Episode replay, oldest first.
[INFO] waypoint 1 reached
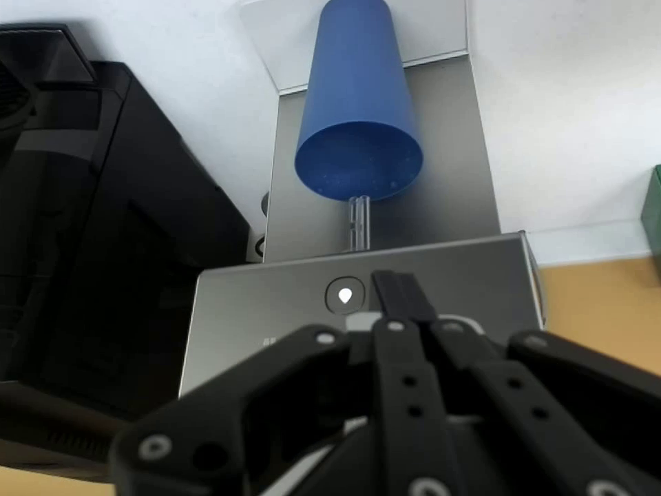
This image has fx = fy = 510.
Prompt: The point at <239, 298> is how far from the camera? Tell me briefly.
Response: That's 28.0 cm.

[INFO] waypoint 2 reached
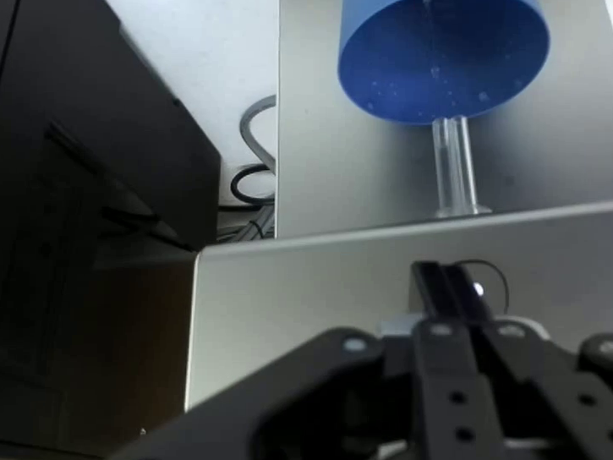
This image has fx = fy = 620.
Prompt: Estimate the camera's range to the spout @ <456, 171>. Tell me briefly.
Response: I'd estimate 23.8 cm.

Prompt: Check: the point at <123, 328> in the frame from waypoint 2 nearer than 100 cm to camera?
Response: yes

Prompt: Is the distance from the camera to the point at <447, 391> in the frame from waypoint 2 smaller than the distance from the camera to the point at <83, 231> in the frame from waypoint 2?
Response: yes

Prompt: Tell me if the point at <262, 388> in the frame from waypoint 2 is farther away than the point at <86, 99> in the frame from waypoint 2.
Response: no

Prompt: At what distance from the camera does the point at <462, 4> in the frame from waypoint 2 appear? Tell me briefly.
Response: The camera is 28.7 cm from the point at <462, 4> in the frame from waypoint 2.

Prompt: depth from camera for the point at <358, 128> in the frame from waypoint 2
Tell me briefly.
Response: 32.6 cm from the camera.

